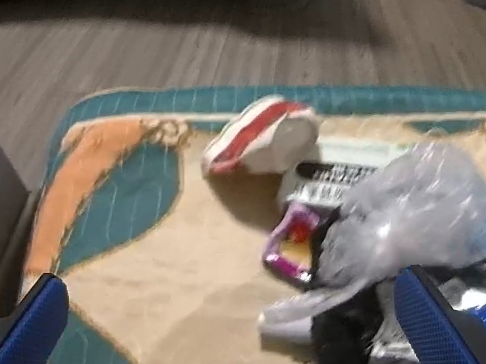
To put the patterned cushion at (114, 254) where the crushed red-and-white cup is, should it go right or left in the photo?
Right
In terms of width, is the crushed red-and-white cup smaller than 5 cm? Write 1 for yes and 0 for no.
0
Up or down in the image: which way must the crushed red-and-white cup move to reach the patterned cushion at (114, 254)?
Down
